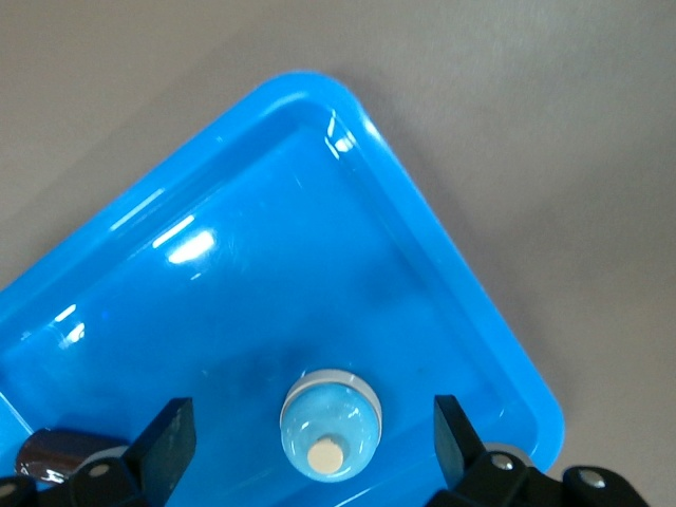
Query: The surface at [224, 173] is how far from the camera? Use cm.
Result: 23.9
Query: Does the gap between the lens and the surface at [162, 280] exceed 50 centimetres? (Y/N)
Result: N
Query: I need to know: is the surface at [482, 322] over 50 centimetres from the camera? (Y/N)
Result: N
